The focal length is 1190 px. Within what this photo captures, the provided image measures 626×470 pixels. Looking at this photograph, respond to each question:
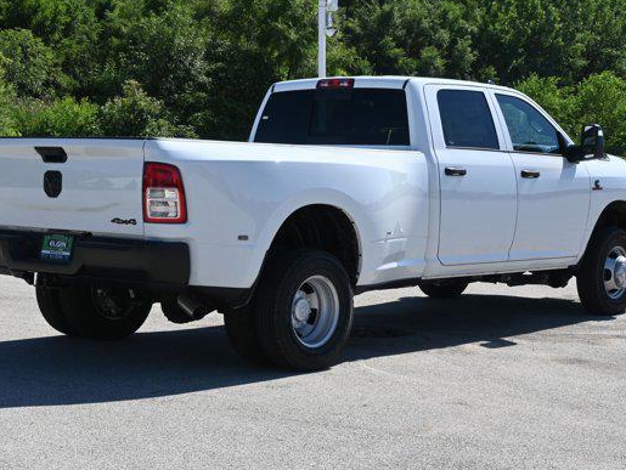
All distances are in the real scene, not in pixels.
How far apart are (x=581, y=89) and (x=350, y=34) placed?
16.0 meters

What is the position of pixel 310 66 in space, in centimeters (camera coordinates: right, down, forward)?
(-12, -852, 6000)

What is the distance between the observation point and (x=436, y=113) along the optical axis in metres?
8.89

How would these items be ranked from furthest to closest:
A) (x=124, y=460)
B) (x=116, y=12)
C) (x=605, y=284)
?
(x=116, y=12)
(x=605, y=284)
(x=124, y=460)

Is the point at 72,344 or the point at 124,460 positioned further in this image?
the point at 72,344

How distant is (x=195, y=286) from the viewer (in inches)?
280

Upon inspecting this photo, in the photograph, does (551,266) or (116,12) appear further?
(116,12)

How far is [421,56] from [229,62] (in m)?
19.9

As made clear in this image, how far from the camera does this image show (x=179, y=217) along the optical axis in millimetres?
7021

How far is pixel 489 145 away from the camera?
927 centimetres

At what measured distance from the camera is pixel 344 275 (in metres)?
7.79

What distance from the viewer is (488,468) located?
5.39 metres

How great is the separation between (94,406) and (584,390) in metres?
2.92

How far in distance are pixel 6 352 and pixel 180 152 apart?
2219mm

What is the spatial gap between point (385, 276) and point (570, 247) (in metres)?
2.38

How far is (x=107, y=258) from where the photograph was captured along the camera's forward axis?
7.11m

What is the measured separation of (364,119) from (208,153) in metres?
2.31

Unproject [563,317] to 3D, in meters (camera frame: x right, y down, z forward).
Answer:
(2.19, 0.72, 10.43)

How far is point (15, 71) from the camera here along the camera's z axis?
221 feet

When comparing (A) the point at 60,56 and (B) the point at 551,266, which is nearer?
(B) the point at 551,266

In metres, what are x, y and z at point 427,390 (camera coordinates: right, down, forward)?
(0.68, 0.93, 7.12)

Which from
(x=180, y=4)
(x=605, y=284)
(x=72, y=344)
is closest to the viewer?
(x=72, y=344)

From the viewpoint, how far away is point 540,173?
9.57 metres
